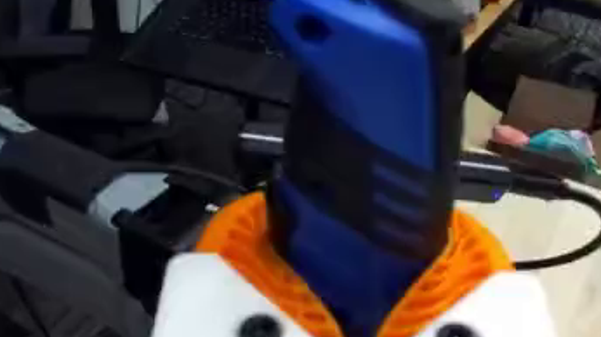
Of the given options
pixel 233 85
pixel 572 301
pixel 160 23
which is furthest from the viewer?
pixel 160 23

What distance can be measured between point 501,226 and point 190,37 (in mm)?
613

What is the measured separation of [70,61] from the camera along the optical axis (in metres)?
1.422

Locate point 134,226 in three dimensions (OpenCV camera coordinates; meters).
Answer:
(-0.097, 0.034, 0.384)

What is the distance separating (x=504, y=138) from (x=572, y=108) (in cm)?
19.5

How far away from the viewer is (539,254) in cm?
69.2

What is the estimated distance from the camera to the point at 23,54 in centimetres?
139.3

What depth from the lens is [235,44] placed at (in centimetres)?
105.2

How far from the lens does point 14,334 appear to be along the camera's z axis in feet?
5.348

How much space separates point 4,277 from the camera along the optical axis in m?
1.791

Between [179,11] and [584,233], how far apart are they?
29.60 inches

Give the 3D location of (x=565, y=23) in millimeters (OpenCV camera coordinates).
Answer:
(1513, -830, 3522)

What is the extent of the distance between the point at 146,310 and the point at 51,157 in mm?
120

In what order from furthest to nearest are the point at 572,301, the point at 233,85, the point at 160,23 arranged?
the point at 160,23 → the point at 233,85 → the point at 572,301

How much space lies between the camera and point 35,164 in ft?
1.411

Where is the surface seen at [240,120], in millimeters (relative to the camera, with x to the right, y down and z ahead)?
(-231, -188, 2506)

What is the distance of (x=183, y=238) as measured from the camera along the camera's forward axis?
0.379 metres

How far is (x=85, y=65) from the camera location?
1.811 m

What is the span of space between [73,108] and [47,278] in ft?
4.010

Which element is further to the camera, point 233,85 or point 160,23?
point 160,23

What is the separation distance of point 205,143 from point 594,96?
152.4 centimetres

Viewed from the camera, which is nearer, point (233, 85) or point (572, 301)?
point (572, 301)
